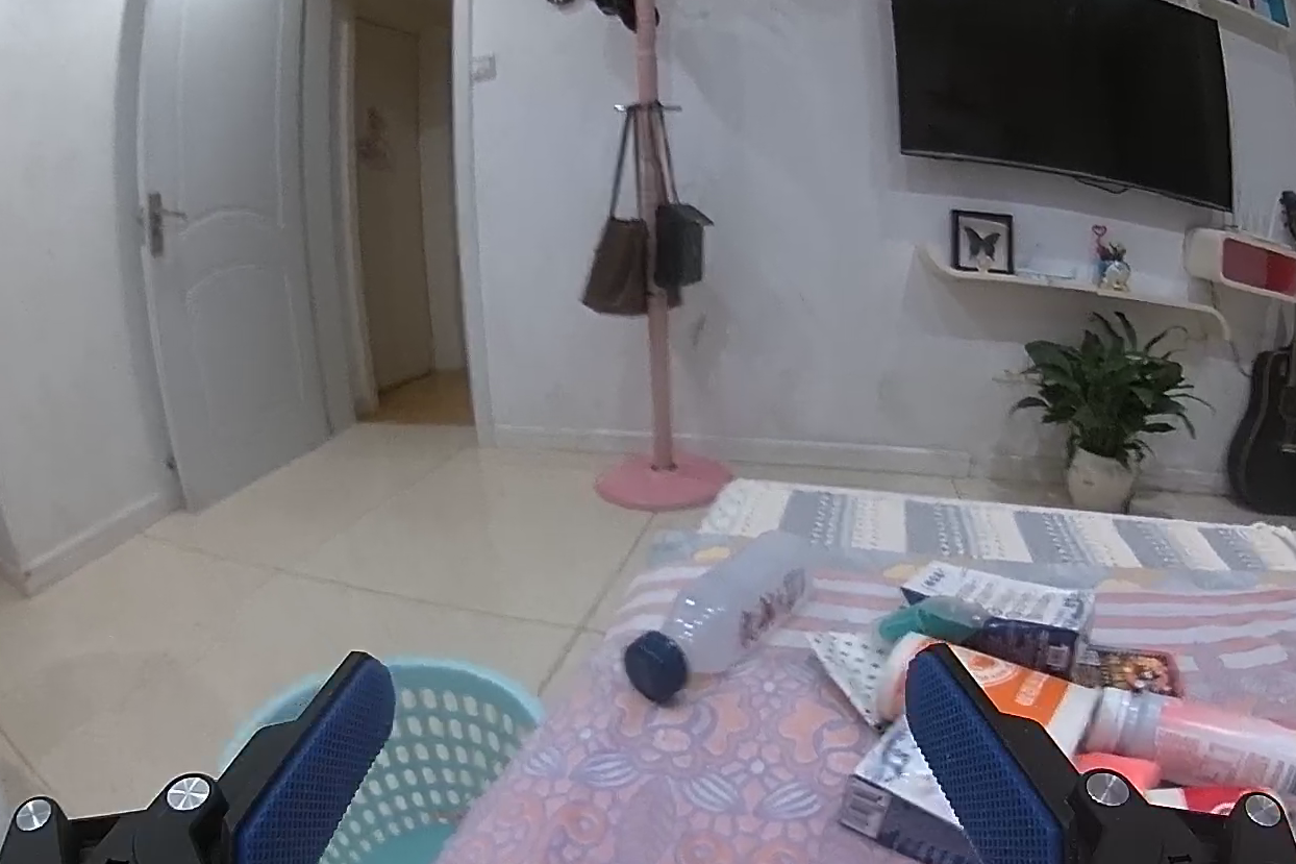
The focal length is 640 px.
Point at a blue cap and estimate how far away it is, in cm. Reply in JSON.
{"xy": [653, 661], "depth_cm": 35.8}
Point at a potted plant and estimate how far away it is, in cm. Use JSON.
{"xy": [1117, 393], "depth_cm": 124.4}
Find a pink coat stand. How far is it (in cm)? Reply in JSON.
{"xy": [659, 482], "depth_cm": 171.3}
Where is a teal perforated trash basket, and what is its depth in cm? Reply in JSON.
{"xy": [463, 722], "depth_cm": 51.5}
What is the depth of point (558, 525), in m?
1.546
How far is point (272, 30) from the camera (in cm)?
162.2
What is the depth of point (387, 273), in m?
2.970
